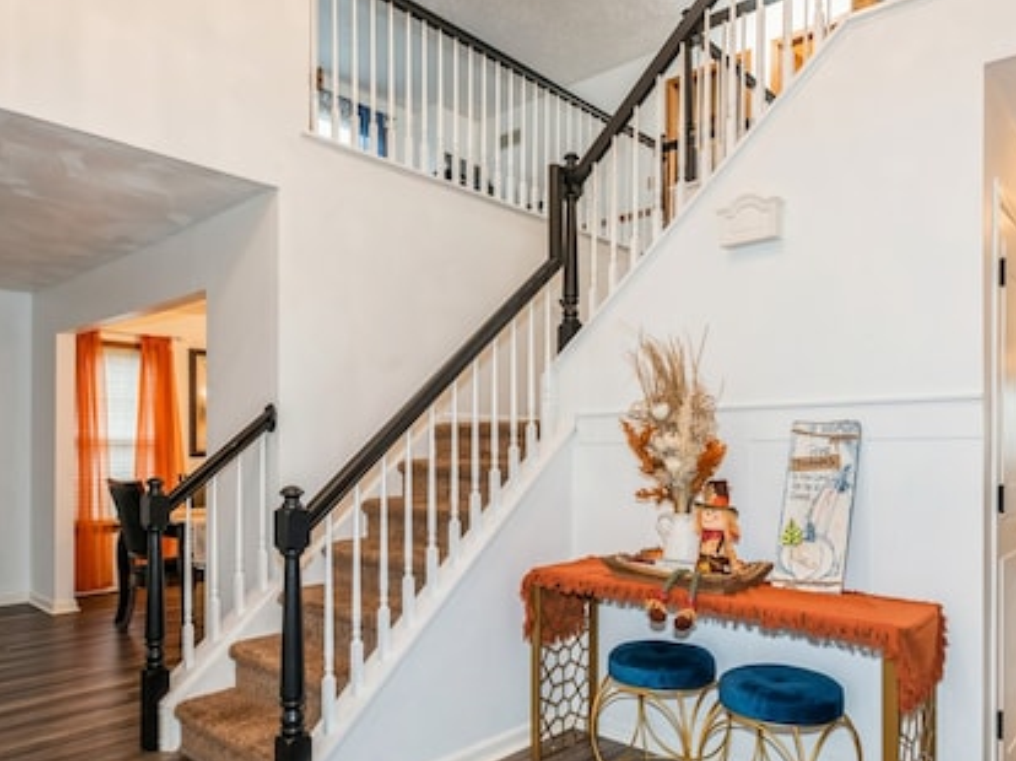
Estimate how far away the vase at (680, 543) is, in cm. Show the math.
Endpoints: (677, 512), (677, 569)
Real span ≈ 21.1 cm
Apparent span = 569 − 512 = 57 px
Focal length ≈ 770 px
Depth = focal length × real span / apparent span = 770 × 21.1 / 57 = 285.0 cm
